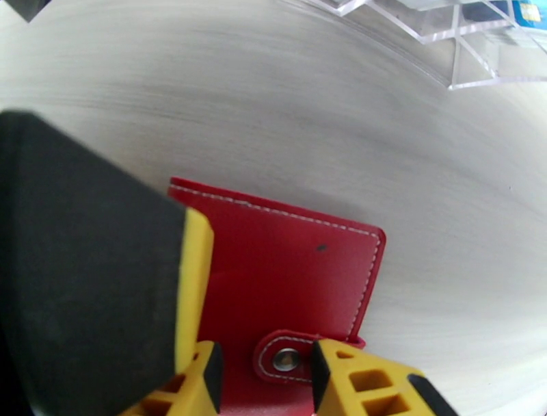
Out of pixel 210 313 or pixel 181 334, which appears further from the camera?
pixel 210 313

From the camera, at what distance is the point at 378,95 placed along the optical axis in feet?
0.334

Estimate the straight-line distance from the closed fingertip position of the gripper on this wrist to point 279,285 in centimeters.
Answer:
2.5

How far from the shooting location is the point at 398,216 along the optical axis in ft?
0.343

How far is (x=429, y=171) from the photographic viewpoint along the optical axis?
0.104 m

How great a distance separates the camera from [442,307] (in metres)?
0.108

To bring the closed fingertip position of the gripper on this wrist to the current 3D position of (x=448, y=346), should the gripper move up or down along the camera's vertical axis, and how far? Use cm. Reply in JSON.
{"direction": "down", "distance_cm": 1.8}

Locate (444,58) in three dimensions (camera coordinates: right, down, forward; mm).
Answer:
(82, -73, 102)

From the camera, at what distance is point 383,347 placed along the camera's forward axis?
10.8 centimetres

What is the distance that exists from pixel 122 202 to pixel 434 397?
7.7 cm

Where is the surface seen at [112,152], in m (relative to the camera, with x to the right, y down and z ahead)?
(-0.063, -0.023, 0.099)

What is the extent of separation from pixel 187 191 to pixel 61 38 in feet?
0.385

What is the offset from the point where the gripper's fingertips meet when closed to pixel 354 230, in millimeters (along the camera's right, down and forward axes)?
(25, -43, 2)

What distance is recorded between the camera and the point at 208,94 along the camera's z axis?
0.326 feet

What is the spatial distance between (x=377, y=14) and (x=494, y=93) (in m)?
0.075

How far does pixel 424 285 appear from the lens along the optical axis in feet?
0.350

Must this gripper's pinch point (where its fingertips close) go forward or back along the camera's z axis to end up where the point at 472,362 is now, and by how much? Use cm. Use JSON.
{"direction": "forward", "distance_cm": 2.1}

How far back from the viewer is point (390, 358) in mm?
108

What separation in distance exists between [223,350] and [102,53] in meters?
0.132

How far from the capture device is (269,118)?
10.1 centimetres

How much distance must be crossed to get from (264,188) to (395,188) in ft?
0.165

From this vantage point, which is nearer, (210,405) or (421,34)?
(210,405)

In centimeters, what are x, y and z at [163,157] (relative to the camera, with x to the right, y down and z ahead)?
(-4.0, -2.0, 10.0)

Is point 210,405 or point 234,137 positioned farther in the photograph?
point 234,137

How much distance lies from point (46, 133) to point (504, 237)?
0.559ft
